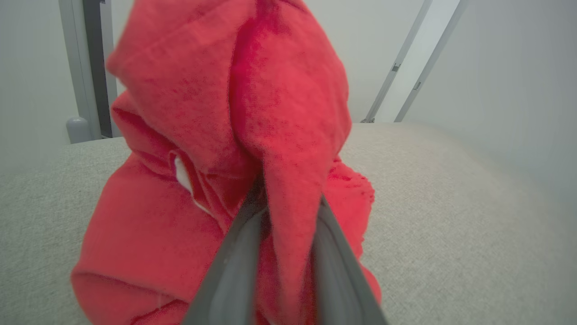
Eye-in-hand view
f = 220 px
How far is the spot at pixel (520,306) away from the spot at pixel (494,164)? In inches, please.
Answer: 17 in.
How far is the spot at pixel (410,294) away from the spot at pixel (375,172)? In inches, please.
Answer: 7 in.
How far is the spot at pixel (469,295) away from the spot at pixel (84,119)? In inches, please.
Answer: 27 in.
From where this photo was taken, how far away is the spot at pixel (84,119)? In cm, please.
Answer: 45 cm.
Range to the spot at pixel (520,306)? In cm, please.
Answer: 18 cm.
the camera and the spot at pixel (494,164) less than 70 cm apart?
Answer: Yep.
